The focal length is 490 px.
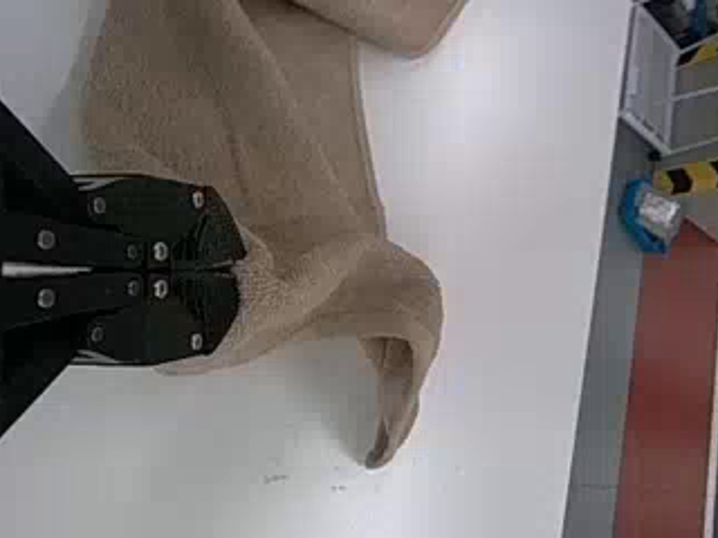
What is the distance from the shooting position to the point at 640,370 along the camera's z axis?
77.96 inches

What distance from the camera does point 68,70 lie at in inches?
10.93

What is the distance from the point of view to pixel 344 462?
34.9cm

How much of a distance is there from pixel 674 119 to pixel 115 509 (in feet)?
8.124

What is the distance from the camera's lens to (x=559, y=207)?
1.614 ft

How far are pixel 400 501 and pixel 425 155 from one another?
276 millimetres

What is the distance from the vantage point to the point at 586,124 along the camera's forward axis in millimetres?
527

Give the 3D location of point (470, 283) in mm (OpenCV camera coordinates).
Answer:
(98, 13, 421)

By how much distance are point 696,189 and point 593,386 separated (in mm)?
1006

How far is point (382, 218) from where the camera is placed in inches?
14.40

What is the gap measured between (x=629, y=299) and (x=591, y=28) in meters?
1.721

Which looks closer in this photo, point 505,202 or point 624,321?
point 505,202

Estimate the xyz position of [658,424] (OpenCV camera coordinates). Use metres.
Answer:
(1.336, 0.698, 2.038)

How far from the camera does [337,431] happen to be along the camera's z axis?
348 mm

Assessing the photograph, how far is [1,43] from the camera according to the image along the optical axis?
0.264 metres

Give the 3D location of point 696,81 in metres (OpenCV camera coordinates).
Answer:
(1.549, -0.862, 2.069)

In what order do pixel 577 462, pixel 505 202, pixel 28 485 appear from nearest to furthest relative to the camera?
1. pixel 28 485
2. pixel 505 202
3. pixel 577 462

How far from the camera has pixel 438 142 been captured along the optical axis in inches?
16.23

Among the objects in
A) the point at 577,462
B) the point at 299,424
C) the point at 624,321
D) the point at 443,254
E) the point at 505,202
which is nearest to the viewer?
the point at 299,424

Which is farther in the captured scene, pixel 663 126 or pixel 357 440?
pixel 663 126

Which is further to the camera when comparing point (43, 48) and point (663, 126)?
point (663, 126)

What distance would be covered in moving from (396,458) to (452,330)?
0.111m

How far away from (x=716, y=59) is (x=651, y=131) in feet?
1.528
